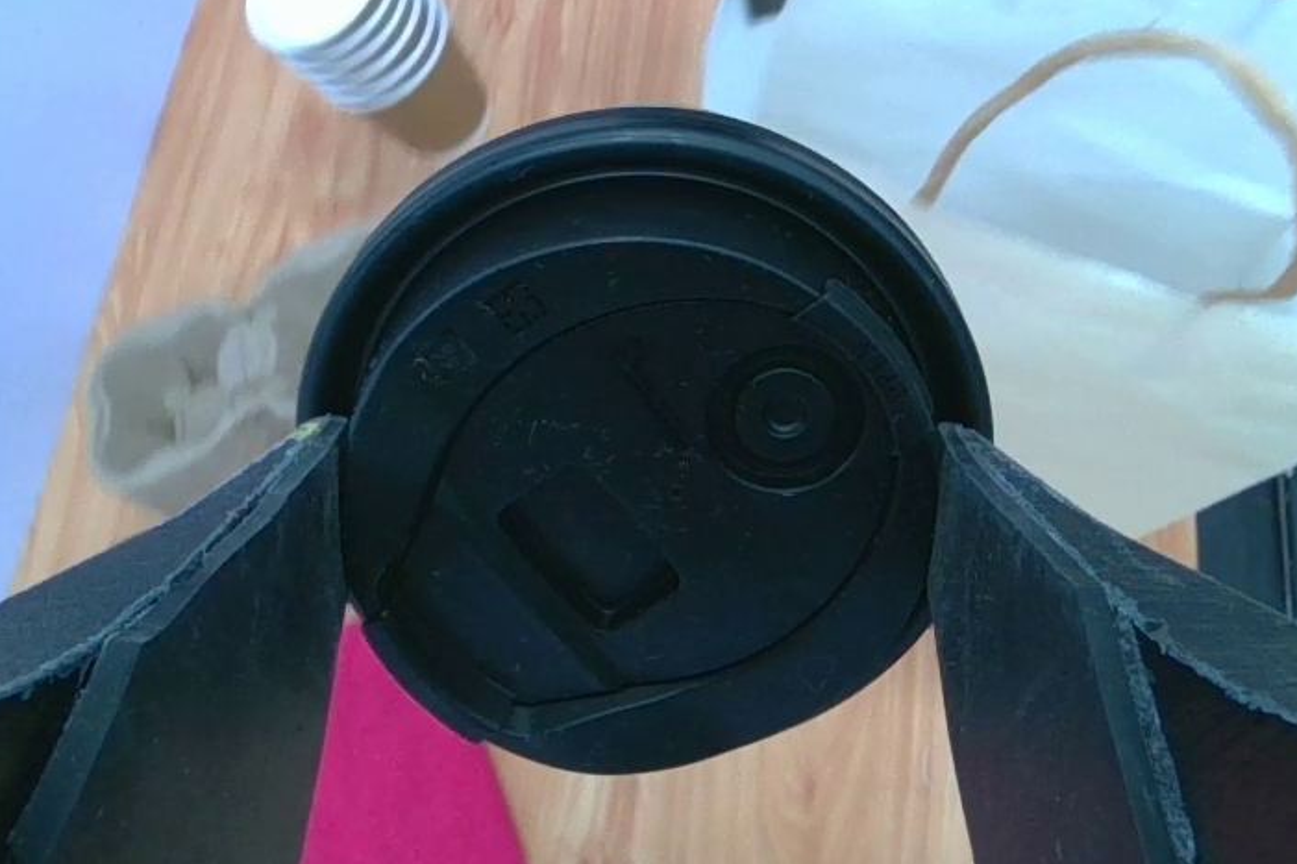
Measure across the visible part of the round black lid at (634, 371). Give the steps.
Actual span: about 7.9 cm
Edges: (563, 120), (740, 744)
Span in pixels = sqrt((740 - 563)^2 + (744 - 120)^2) = 649 px
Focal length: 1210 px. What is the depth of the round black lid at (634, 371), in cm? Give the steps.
Depth = focal length * actual span / span in pixels = 1210 * 7.9 / 649 = 14.7 cm
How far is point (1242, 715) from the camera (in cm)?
7.1
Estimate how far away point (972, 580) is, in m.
0.128
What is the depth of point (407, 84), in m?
0.706
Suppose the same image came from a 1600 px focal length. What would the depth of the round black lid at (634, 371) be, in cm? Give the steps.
Depth = focal length * actual span / span in pixels = 1600 * 7.9 / 649 = 19.5 cm
